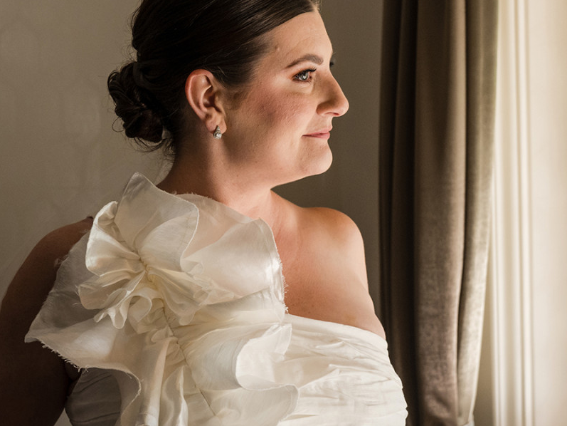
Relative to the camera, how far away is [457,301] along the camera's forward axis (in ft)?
5.52

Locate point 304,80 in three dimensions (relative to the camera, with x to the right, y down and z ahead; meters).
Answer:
(0.03, -0.18, 1.11)

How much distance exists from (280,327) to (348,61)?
1787 mm

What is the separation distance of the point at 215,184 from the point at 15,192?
1454 mm

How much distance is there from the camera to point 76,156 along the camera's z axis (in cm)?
243

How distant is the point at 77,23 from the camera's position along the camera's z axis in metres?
2.41

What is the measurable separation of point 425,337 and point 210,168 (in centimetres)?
74

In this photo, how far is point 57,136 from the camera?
7.93 ft

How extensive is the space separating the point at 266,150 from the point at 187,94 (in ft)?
0.41

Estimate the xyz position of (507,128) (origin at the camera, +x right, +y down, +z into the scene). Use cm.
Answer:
(48, -18, 176)

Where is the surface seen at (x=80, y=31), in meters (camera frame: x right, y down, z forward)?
(-0.59, -0.52, 2.41)

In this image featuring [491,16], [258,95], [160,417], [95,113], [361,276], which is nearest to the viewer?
[160,417]

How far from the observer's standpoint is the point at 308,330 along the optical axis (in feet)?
3.37

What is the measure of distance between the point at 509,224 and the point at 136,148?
82cm

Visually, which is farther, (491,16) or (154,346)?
(491,16)

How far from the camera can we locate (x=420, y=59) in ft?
5.50

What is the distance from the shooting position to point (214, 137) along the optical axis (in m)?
1.10

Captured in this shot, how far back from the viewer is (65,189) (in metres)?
2.44

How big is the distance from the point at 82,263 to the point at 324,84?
1.44ft

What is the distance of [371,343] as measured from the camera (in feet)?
3.57

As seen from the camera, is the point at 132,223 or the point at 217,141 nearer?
the point at 132,223

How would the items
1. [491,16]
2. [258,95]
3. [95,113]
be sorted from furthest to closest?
[95,113] > [491,16] > [258,95]
